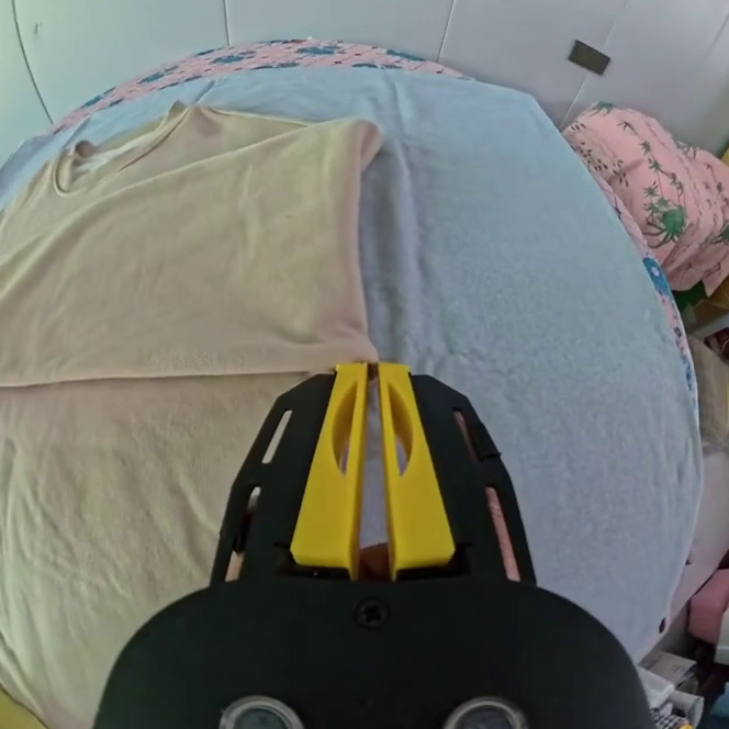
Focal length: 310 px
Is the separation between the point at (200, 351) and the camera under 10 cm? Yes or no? No
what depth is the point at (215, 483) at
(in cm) 14.7
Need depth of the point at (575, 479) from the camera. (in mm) 163
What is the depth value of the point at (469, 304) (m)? 0.201
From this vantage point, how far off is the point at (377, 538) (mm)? 152
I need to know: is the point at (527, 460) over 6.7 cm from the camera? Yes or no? Yes
